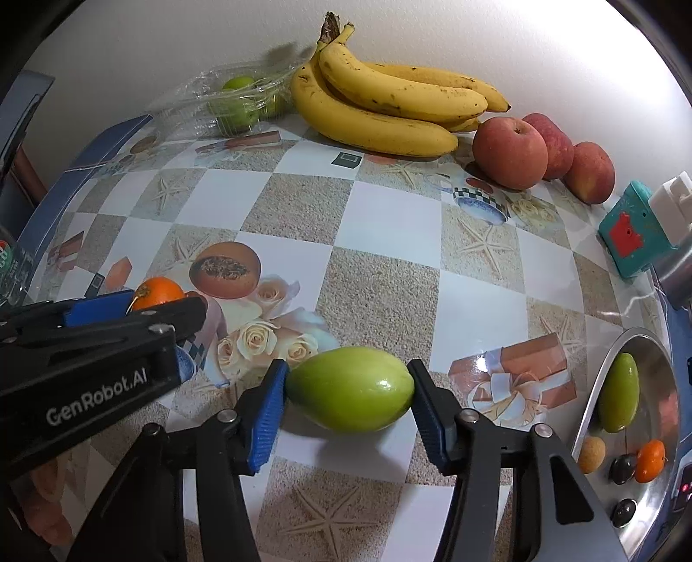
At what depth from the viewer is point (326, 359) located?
104 millimetres

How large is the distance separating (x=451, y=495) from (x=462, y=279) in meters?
0.128

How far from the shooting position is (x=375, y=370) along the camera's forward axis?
0.324 ft

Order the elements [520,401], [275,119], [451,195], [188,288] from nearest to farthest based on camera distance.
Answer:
[520,401] < [188,288] < [451,195] < [275,119]

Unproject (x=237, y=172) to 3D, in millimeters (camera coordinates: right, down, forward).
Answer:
(-91, -106, 195)

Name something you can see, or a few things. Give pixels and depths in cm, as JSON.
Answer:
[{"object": "green fruit", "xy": [349, 389], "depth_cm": 9.5}]

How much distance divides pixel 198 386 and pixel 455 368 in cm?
14.2

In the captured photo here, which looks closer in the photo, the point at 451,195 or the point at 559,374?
the point at 559,374

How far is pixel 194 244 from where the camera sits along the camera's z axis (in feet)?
0.542

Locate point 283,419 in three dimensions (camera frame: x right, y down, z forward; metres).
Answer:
(-0.031, 0.061, 0.121)

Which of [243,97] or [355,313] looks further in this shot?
[243,97]

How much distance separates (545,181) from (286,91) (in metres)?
0.301

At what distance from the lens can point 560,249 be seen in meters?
0.171

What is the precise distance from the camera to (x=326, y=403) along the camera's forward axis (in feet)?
0.314

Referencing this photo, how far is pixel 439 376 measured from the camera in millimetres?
130

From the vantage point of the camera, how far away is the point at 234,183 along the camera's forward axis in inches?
7.45

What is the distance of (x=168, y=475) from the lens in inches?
2.07

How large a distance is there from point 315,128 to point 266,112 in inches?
2.79
